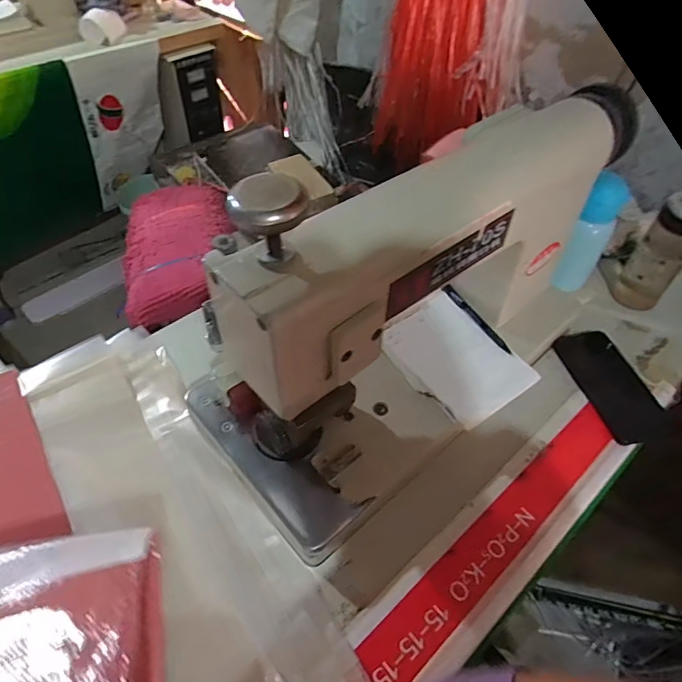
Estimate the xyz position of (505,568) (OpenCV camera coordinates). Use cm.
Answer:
(16.7, 23.2, 48.9)

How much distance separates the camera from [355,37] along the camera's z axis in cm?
126.6

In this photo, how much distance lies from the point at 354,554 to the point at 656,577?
76.7 centimetres

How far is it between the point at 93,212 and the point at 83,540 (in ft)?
4.973

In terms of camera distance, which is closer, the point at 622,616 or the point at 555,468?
the point at 555,468

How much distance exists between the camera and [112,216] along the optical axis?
1690mm

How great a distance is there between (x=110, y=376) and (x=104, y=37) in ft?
3.842

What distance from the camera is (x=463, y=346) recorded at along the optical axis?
62.2cm

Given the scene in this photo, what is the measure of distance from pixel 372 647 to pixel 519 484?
0.229 m

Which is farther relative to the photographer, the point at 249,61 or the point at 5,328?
the point at 249,61

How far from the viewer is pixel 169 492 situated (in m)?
0.517

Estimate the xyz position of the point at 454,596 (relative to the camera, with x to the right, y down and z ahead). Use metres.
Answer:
(0.112, 0.250, 0.470)

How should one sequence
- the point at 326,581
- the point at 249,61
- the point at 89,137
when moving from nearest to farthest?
the point at 326,581, the point at 89,137, the point at 249,61

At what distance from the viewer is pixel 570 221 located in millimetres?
667

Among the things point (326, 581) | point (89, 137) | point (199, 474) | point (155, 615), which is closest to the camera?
point (155, 615)

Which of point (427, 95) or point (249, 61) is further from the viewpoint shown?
point (249, 61)

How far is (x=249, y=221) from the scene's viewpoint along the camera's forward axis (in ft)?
1.011

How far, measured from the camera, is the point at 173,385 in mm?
617

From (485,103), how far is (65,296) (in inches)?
56.39

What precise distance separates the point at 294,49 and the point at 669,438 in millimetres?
1338

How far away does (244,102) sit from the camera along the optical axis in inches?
71.47

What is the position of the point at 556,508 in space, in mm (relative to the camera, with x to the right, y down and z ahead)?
(238, 185, 529)

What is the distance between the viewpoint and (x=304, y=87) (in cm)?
145.1
